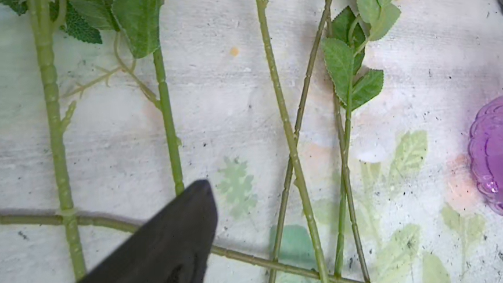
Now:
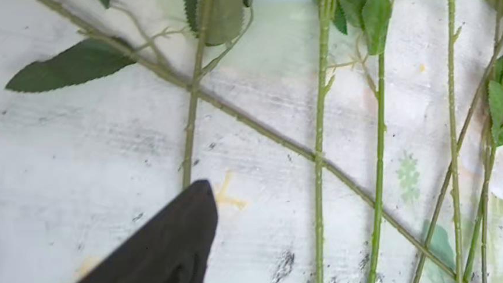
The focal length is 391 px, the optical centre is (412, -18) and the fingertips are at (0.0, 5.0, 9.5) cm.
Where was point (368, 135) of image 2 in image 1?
[160, 159]
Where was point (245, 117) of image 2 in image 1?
out of view
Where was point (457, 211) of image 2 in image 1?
[307, 201]
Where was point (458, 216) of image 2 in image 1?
[309, 206]
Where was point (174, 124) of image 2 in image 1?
out of view
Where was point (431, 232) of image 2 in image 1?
[279, 238]
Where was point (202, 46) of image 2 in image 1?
out of view
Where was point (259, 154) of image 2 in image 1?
out of view
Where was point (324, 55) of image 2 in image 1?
[53, 80]
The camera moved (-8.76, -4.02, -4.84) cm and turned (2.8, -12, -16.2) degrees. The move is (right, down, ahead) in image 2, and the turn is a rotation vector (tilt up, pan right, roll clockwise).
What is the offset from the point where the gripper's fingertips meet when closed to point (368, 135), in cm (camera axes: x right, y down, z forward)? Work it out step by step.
Same point in image 1: (160, 159)
Lens distortion: small
Without the rotation = (160, 159) rotated by (-2.8, 12, 16.2) degrees = (223, 101)
Shift in x = 223 − 368 = -145 px
Pixels from centre = 223 − 412 = -189 px
Depth = (focal length × move right − pixels from centre × move ahead) ÷ shift = (391 × (-8.76) − (-189) × (-4.84)) ÷ (-145) = (-3425.16 − 914.76) ÷ (-145) = -4339.92 ÷ (-145) = 29.9 cm
Right of the camera ≈ -3.4 cm
Down from the camera ≈ 11.0 cm
From the fingertips = (right, down, depth) − fingertips = (-3.4, 11.0, 29.9) − (0.0, 5.0, 9.5) = (-3.4, 6.0, 20.4) cm
Between the fingers? no
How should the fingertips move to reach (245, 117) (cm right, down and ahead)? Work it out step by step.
Same point in image 1: out of view, so can't triangulate
Depth ≈ 26.2 cm
Right of the camera ≈ -11.2 cm
Down from the camera ≈ 8.4 cm
From the fingertips = (right, down, depth) − fingertips = (-11.2, 8.4, 26.2) − (0.0, 5.0, 9.5) = (-11.2, 3.4, 16.7) cm
Between the fingers? no
